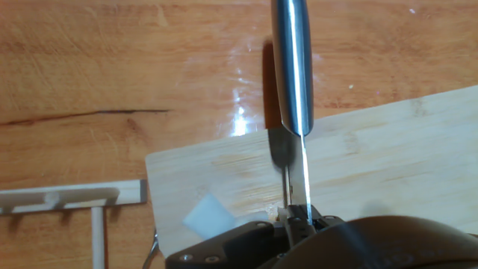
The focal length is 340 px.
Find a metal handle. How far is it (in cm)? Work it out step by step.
Location: (293, 53)
Edge pixels: (276, 68), (311, 66)
Size in the image = √((311 - 276)² + (68 - 66)²) = 35 px
True size ≈ 2.0 cm
Distance = focal length × true size / size in the image = 340 × 2.0 / 35 = 19.4 cm
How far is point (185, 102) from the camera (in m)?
0.31
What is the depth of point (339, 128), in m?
0.29
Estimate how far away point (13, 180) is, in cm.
30.3
